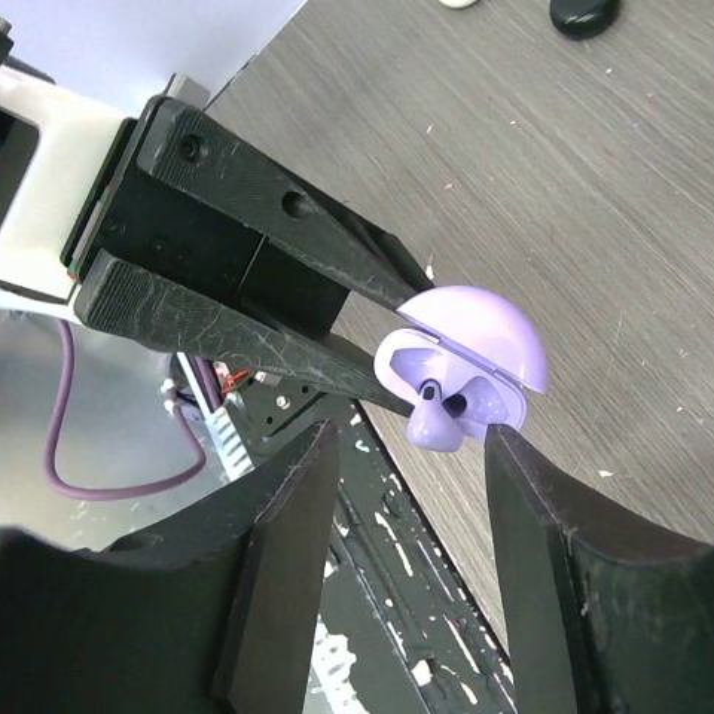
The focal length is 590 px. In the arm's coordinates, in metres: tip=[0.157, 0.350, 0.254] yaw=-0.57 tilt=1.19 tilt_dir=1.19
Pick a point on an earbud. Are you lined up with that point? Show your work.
Earbud: at (439, 424)
Where the gripper would land if it went straight down: (439, 443)
Gap right in the image ≈ 0.001 m
Gap up in the image ≈ 0.006 m
Image right, in the arm's axes = (cos(yaw), sin(yaw)) = (cos(-0.57), sin(-0.57)) = (0.842, -0.540)
Image up, in the arm's axes = (-sin(yaw), cos(yaw)) = (0.540, 0.842)
Move = gap right × image right + gap up × image up = 0.001 × (0.842, -0.540) + 0.006 × (0.540, 0.842) = (0.004, 0.005) m
New position = tip + move = (0.157, 0.350) + (0.004, 0.005) = (0.161, 0.355) m
Distance to move = √(0.004² + 0.005²) = 0.006 m
Lined up (within 0.02 m)? 0.006 < 0.02, so yes
